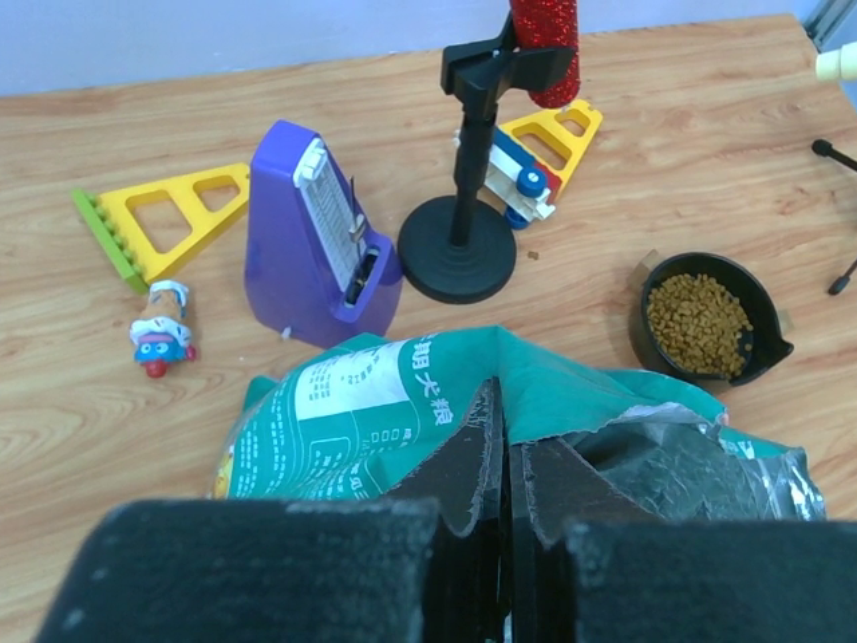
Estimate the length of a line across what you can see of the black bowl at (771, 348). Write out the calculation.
Actual size ≈ 13.3 cm
Edges: (638, 356), (766, 292)
Size in pixels = √((766 − 638)² + (356 − 292)²) = 143 px
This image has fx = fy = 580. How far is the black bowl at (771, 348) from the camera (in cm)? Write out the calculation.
Depth = focal length × actual size / size in pixels = 580 × 13.3 / 143 = 53.9 cm
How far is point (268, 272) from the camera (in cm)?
40.8
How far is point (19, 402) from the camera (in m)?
0.432
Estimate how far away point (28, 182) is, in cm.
49.9
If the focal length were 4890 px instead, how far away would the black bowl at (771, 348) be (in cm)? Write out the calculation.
Depth = focal length × actual size / size in pixels = 4890 × 13.3 / 143 = 454.8 cm
